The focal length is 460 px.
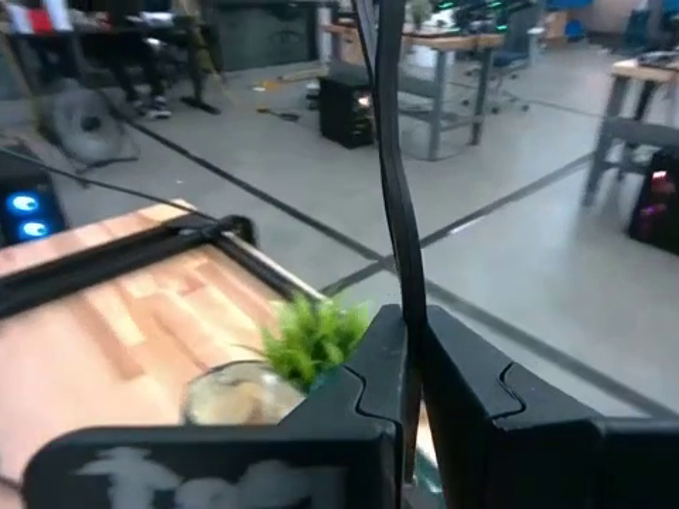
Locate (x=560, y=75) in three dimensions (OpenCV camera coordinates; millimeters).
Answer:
(2486, -2011, 4949)

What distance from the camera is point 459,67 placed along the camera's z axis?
3.703 meters

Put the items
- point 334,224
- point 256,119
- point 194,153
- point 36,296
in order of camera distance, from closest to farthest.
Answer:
point 36,296 → point 334,224 → point 194,153 → point 256,119

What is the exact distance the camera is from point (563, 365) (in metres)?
1.626

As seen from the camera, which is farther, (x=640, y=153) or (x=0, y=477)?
(x=640, y=153)

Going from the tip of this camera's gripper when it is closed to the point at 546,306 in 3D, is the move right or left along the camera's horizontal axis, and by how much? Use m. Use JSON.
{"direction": "right", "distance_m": 0.871}

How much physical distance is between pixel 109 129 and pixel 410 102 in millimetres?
2179

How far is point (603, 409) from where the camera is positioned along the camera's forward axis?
1446mm

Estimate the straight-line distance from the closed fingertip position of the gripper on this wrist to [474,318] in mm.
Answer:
1842

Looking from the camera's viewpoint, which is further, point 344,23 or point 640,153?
point 344,23

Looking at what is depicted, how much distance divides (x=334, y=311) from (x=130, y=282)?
1.345ft

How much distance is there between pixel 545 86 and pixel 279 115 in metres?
2.842

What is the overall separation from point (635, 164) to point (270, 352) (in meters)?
2.882

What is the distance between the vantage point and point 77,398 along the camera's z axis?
478 millimetres

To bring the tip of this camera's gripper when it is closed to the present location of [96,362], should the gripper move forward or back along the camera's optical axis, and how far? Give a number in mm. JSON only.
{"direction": "forward", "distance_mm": 412}

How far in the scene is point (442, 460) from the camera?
0.088 m

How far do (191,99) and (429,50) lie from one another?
8.196ft

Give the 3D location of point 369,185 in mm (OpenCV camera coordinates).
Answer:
(198, -437, 2928)

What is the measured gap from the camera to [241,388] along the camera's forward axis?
326 millimetres

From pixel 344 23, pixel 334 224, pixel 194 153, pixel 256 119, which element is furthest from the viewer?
pixel 256 119

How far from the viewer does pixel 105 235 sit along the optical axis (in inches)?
29.23

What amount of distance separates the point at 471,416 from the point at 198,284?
0.609m

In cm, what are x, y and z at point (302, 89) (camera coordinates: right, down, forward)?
(-39.2, -176.6, 496.6)

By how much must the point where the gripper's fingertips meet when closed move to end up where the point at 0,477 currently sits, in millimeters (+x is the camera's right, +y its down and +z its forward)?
(-301, 168, 299)

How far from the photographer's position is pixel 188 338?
1.804ft

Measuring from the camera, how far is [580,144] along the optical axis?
3614 millimetres

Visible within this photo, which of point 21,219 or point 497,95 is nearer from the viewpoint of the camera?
point 21,219
